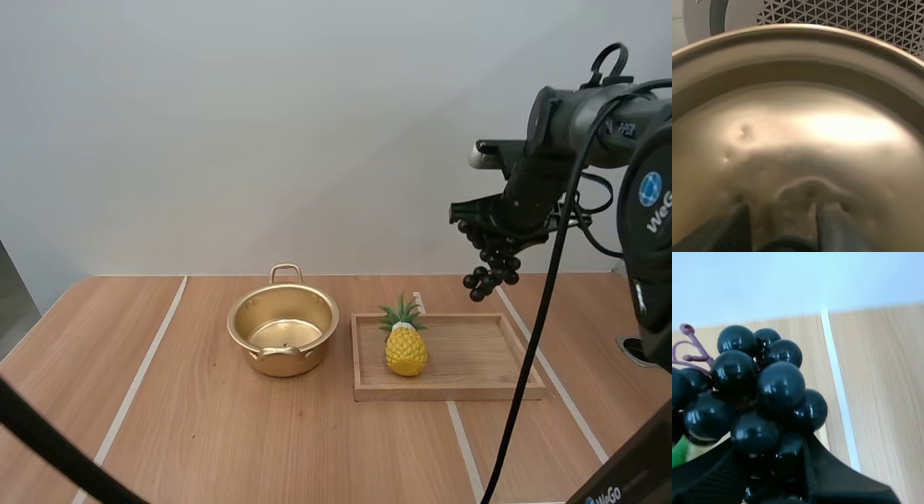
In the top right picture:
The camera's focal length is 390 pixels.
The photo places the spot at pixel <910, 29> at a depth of 45.3 in.
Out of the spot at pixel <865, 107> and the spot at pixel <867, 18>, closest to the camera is the spot at pixel <865, 107>.
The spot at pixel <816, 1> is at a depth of 41.4 in.
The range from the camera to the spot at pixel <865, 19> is 43.5 in.
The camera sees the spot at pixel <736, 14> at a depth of 42.3 in.
